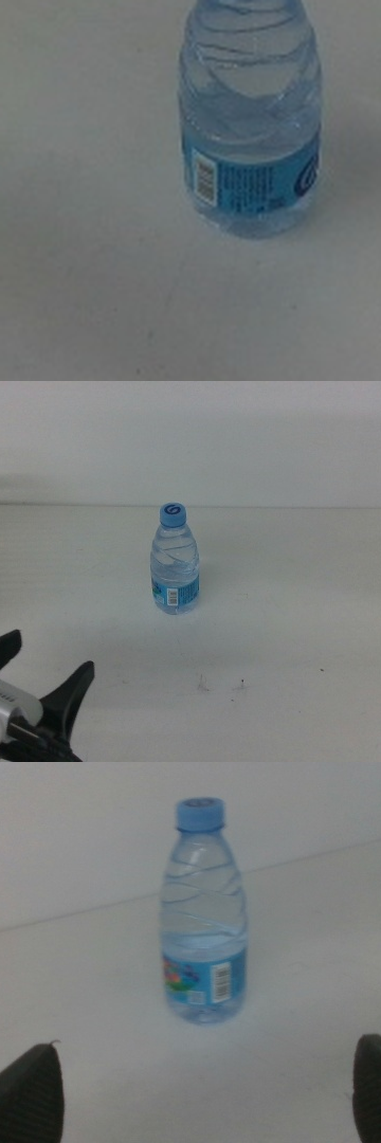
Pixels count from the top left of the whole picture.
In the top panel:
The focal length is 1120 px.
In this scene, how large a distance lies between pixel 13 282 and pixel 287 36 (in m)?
0.187

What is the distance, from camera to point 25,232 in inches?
22.23

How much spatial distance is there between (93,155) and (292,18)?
174 millimetres

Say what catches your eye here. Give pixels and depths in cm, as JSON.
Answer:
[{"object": "bottle", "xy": [255, 85], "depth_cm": 46.4}]

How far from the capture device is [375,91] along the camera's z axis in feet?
2.048

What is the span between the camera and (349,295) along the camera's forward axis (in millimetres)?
543

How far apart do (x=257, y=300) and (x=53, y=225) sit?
11.0 centimetres

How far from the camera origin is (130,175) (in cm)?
58.7

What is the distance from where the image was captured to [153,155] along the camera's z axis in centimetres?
59.5

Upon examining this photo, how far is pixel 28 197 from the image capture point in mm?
579

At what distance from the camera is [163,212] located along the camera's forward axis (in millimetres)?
571

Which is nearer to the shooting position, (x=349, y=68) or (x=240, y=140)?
(x=240, y=140)

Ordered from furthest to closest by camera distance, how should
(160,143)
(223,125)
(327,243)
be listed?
(160,143), (327,243), (223,125)

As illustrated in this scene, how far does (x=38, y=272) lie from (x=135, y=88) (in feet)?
0.422

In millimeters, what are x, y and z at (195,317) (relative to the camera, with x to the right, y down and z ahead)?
(2, 60, 535)

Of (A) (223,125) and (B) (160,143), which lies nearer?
(A) (223,125)

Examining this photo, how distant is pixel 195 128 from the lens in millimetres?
491

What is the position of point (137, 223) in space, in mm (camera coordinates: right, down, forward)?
(-26, 16, 568)
